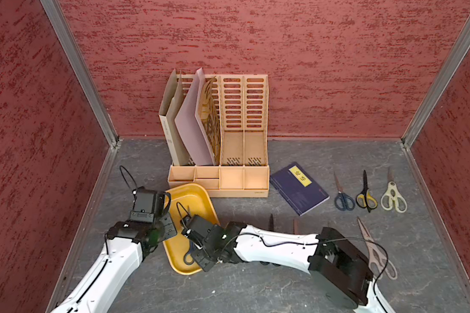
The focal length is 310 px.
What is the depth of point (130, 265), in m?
0.55
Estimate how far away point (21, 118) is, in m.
0.77
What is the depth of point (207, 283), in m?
0.88
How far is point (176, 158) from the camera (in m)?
1.00
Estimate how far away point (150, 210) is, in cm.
65.7
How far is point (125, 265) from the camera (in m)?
0.54
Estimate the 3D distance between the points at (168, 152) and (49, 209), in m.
0.37
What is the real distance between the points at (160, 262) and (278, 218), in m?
0.39
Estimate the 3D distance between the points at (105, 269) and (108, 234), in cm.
9.0
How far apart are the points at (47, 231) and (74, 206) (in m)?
0.15
